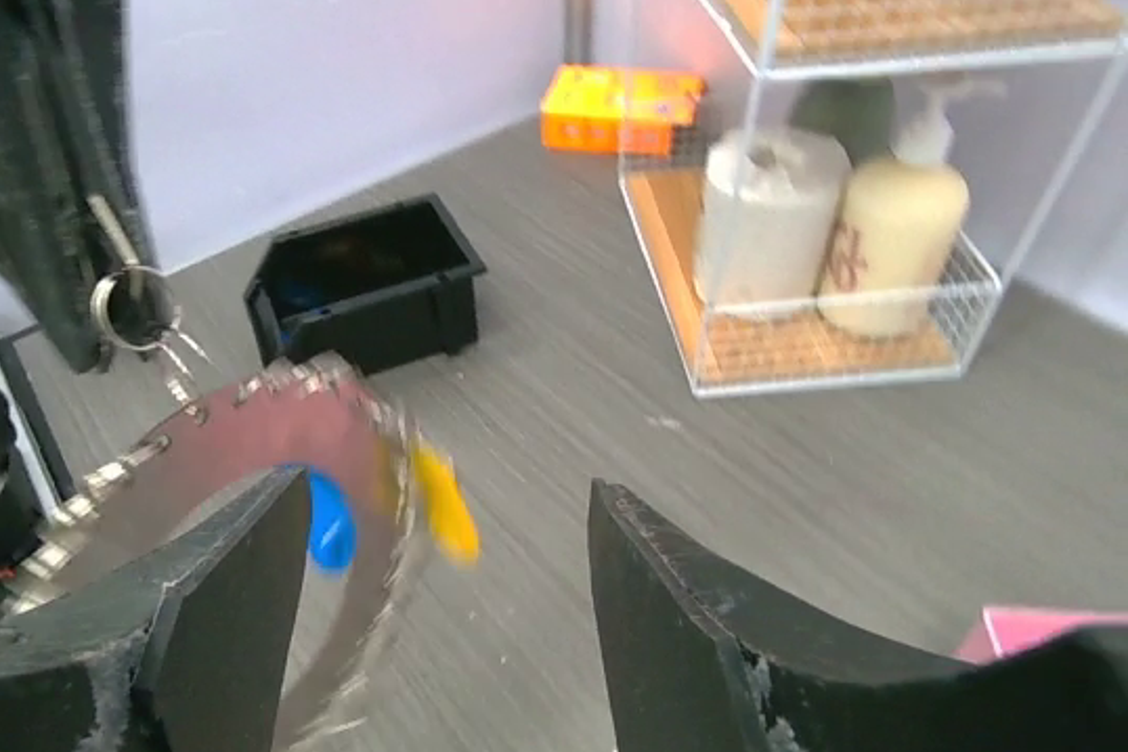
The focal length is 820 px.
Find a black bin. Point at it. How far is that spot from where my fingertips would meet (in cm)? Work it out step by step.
Where the fingertips would meet: pixel (444, 496), depth ≈ 14.9 cm
Black bin: pixel (380, 313), depth ≈ 60.3 cm
Forward = object depth - fingertip depth = 60.3 - 14.9 = 45.4 cm
Right of the fingertips ≈ -5.6 cm
Down from the fingertips ≈ -7.9 cm
Straight-line distance = sqrt(forward^2 + right^2 + down^2) = sqrt(45.4^2 + (-5.6)^2 + (-7.9)^2) = 46.4 cm
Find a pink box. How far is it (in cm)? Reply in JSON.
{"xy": [1009, 629], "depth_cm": 39.0}
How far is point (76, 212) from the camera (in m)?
0.17
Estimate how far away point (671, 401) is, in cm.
60.1
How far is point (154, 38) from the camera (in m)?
0.72
